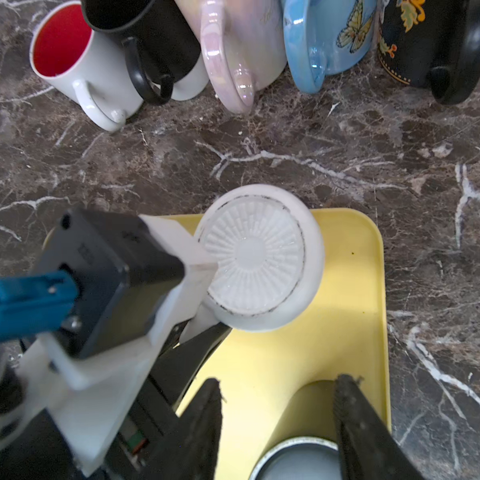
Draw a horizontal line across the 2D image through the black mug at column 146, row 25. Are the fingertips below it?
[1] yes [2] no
[1]
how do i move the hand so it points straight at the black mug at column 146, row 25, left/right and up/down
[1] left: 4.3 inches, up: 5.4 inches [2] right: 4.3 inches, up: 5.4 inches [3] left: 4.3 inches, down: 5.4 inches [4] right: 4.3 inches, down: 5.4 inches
[1]
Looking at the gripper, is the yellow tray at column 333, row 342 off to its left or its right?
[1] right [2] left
[1]
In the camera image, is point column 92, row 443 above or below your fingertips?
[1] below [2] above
[1]
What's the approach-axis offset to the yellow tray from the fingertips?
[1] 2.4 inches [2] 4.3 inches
[2]
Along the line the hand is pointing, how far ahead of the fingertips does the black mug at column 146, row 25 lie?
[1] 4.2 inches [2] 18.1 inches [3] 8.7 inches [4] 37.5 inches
[3]
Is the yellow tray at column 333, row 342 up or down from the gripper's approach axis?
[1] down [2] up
[1]
